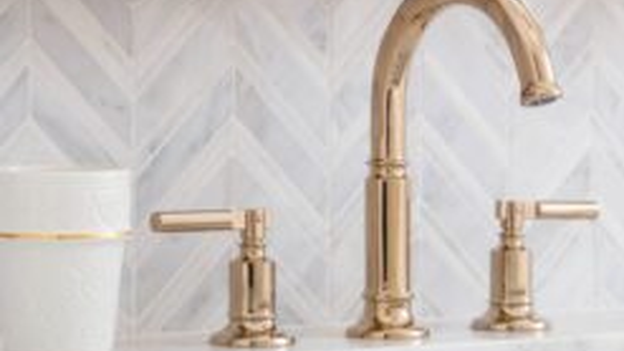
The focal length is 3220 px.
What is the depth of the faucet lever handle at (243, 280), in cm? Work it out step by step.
Edge pixels: (151, 215), (290, 345)
Actual size ≈ 13.1 cm
Apparent size = √((290 − 151)² + (345 − 215)²) = 190 px
Distance from the camera = focal length × actual size ÷ apparent size = 3220 × 13.1 ÷ 190 = 222.0 cm
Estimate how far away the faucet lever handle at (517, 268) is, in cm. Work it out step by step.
Edge pixels: (548, 201), (523, 334)
Actual size ≈ 9.7 cm
Apparent size = √((548 − 523)² + (334 − 201)²) = 135 px
Distance from the camera = focal length × actual size ÷ apparent size = 3220 × 9.7 ÷ 135 = 231.4 cm
